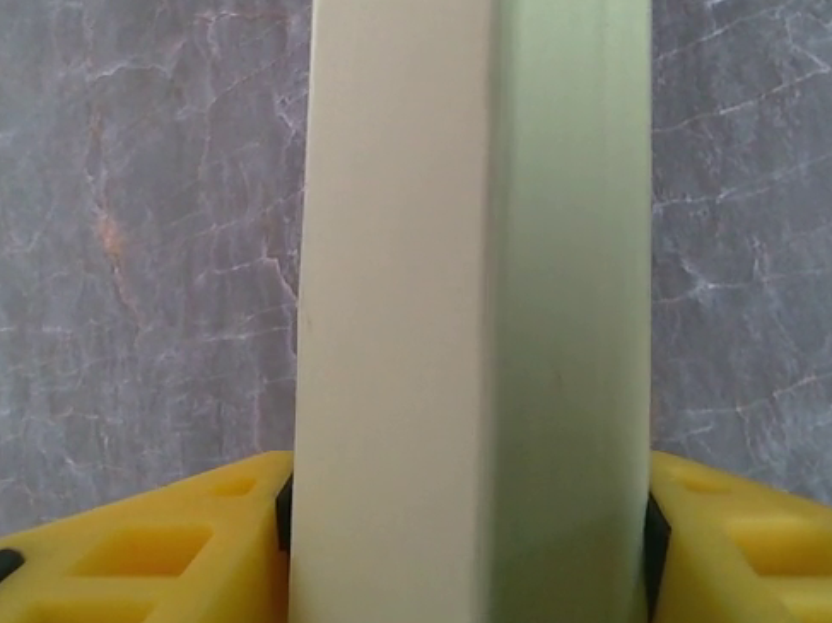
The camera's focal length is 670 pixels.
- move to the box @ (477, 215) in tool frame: right by 0 centimeters; up by 4 centimeters; back by 1 centimeter
